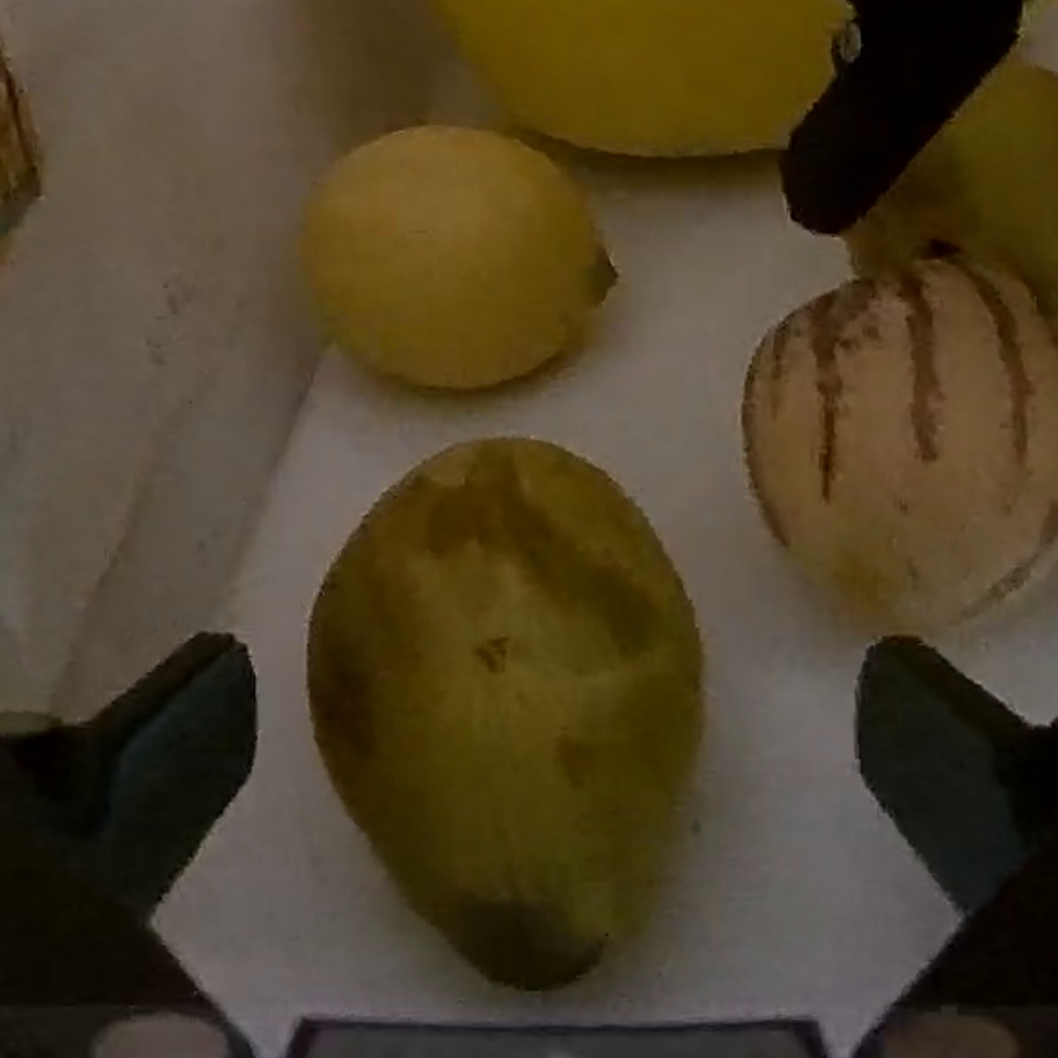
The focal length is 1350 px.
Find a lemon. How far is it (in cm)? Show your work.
Position in the image: (453, 258)
Opposite edges: (313, 311), (591, 206)
Apparent size = √((591 - 313)² + (311 - 206)²) = 297 px
Physical size ≈ 5.8 cm
Depth = focal length · physical size / apparent size = 1350 · 5.8 / 297 = 26.4 cm
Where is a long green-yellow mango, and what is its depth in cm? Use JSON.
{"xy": [508, 689], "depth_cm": 14.7}
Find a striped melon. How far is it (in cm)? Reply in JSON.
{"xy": [913, 439], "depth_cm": 16.6}
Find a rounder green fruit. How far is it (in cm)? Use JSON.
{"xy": [1042, 183], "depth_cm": 20.2}
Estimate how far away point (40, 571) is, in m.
0.18
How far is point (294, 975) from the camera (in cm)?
16.5
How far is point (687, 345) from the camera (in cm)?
26.7
